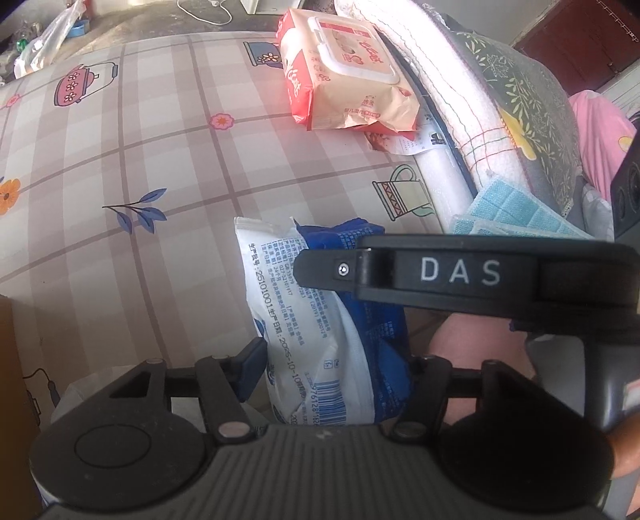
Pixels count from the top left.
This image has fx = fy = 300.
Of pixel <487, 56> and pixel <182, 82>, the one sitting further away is pixel <487, 56>.
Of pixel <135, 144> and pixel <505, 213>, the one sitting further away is pixel <505, 213>.
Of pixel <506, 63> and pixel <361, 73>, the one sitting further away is pixel <506, 63>.
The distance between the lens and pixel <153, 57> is 216 millimetres.
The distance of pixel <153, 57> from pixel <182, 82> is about 68 millimetres.
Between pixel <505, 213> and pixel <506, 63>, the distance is 226 millimetres.
